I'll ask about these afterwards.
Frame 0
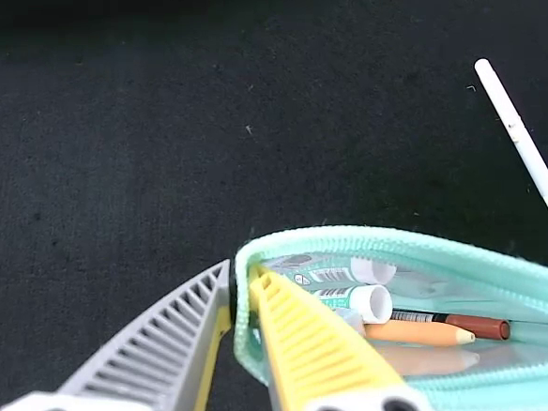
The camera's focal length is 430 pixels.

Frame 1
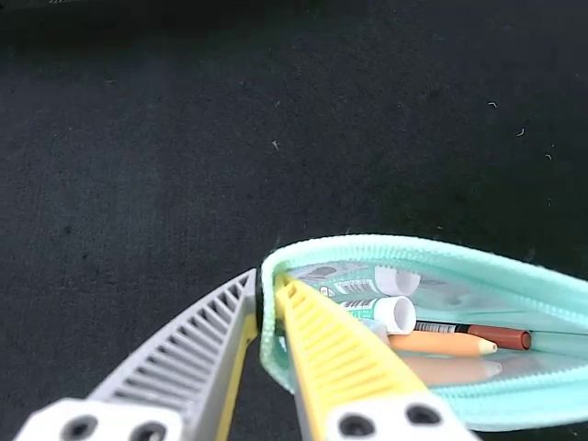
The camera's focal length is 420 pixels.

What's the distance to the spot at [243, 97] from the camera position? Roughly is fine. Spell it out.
thirty-one centimetres

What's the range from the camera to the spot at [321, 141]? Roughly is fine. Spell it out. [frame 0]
thirty centimetres

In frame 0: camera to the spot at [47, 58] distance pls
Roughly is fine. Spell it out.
thirty-one centimetres

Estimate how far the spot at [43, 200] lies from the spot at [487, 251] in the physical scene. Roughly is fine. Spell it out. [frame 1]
thirty-one centimetres

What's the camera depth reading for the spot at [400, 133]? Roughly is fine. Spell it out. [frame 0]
thirty centimetres

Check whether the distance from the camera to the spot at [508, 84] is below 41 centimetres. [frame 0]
yes

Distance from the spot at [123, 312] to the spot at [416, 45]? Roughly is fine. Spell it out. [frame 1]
twenty-nine centimetres

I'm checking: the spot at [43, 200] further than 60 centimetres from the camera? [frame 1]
no

